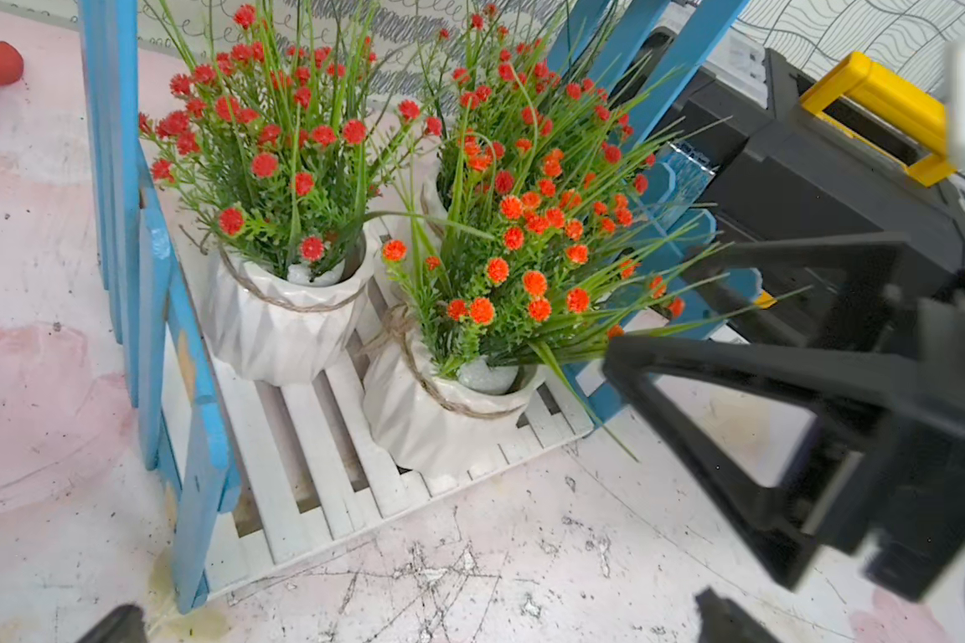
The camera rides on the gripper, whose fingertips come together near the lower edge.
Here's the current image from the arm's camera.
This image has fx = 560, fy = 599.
Range to the rack at pixel (203, 422)? (Unit: inches) Leave out the unit.
Answer: 6.1
Where does the rack at pixel (203, 422) sit laterally compared with the fingertips? (Unit: inches) Leave out the unit. Positive means right.
Answer: -2.4
